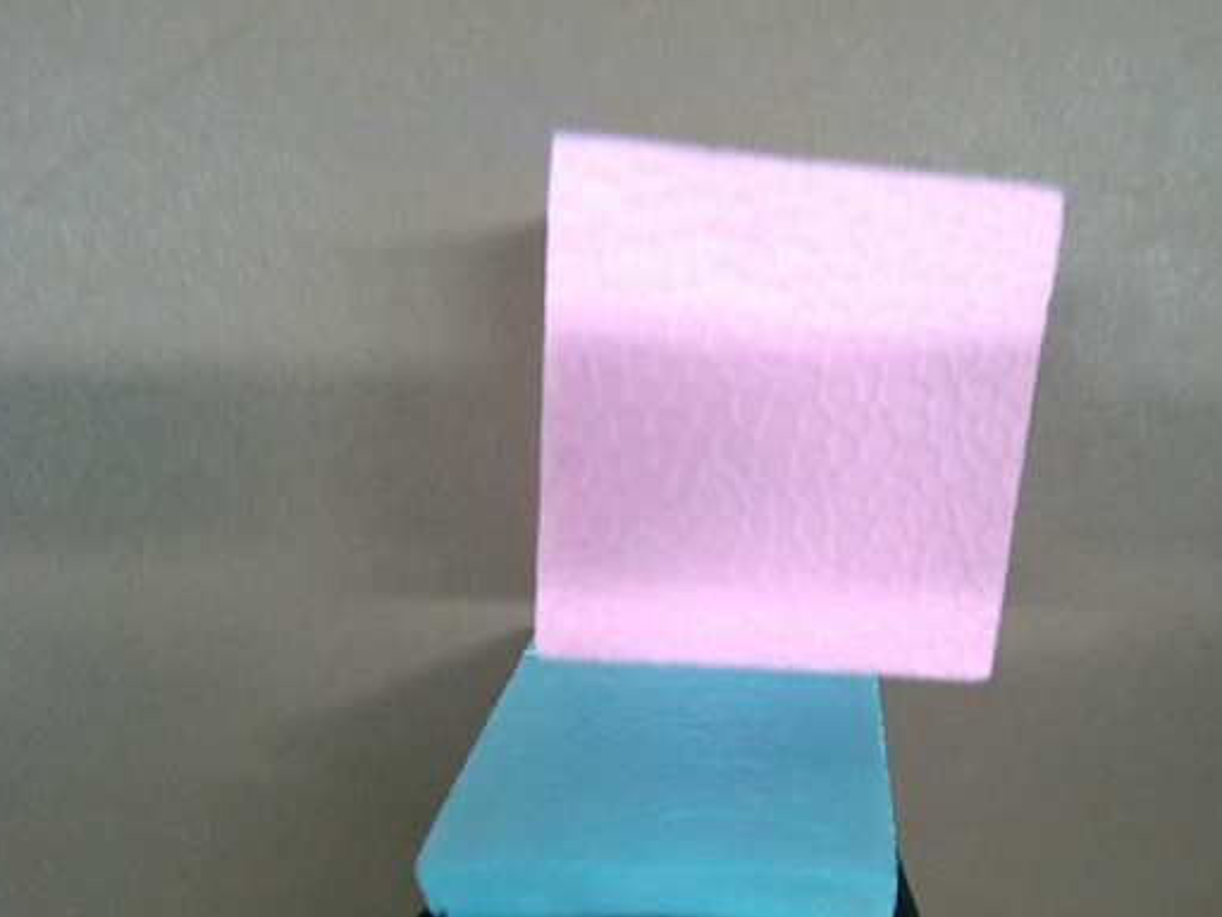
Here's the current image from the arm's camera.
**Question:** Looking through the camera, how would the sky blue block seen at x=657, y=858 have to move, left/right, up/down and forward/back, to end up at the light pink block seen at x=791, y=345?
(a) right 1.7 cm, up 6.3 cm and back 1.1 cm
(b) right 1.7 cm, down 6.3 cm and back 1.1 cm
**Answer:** a

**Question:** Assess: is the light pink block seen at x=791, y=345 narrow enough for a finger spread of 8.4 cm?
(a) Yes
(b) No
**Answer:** a

